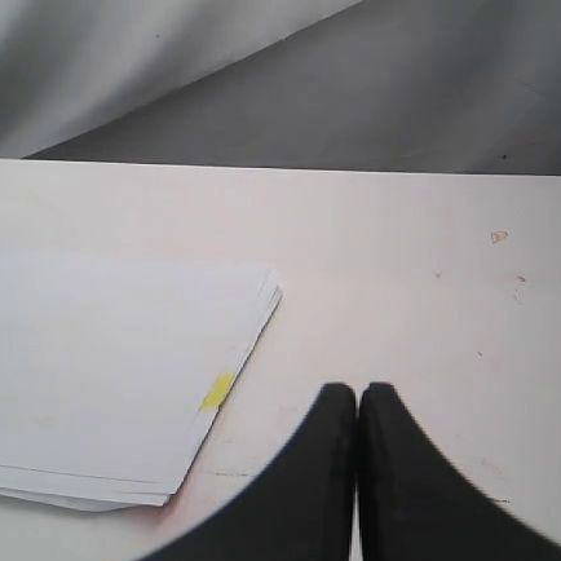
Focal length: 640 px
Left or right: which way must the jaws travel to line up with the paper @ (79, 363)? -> Left
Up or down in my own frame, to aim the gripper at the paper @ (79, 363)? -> Down
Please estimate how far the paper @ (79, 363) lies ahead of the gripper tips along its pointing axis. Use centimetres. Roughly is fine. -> 27 cm
